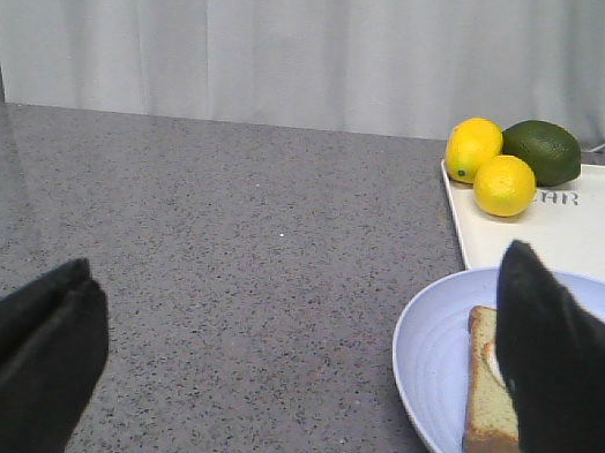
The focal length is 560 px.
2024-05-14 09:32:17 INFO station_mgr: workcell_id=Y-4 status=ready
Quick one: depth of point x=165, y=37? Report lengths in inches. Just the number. 28.1
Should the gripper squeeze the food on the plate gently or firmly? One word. Gently
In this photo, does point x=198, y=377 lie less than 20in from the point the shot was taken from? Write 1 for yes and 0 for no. 1
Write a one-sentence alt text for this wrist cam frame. Gripper fingers frame a speckled grey tabletop with a plate of food on the right and some fruit behind it.
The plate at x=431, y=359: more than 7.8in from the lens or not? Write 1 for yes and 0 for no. 1
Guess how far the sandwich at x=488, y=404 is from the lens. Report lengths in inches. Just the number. 13.0
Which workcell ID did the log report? Y-4
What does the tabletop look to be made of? Speckled grey stone or laminate
